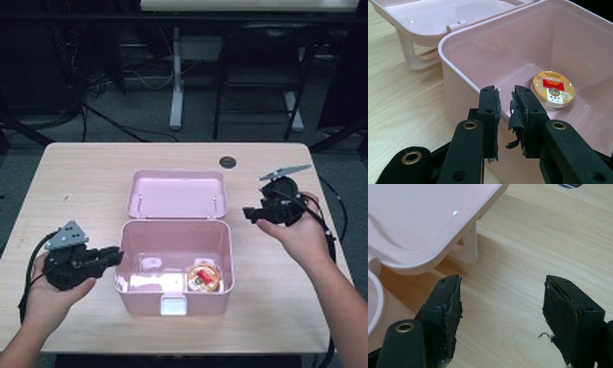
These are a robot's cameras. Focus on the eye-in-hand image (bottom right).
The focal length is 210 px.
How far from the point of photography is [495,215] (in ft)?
0.984

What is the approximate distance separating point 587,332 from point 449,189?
0.185m

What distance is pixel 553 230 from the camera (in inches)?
11.37

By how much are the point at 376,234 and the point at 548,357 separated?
20.1 centimetres

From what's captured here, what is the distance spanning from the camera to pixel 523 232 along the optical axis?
0.944ft

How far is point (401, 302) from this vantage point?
244 millimetres

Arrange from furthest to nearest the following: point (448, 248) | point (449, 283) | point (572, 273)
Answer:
point (572, 273) > point (448, 248) > point (449, 283)

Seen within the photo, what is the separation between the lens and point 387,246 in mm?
158

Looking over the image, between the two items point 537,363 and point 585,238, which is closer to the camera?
point 537,363

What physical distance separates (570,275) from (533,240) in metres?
0.066

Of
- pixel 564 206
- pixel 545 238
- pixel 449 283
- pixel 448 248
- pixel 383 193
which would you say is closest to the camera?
pixel 449 283

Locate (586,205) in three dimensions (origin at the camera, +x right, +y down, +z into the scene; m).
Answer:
(0.138, -0.101, 0.307)

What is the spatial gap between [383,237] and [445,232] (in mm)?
50

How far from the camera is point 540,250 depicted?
27.6cm

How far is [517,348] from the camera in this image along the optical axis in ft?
0.740

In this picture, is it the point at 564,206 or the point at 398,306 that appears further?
the point at 564,206

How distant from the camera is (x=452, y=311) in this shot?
3.13 inches

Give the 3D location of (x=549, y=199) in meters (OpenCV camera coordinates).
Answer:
(0.087, -0.112, 0.312)

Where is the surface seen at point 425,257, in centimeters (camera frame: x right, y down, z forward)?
(-4.6, -1.3, 14.9)

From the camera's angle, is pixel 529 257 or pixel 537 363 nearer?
pixel 537 363

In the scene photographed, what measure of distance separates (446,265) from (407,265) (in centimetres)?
12.8

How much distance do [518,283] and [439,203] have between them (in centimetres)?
12.8

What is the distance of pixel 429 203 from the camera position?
19.7cm
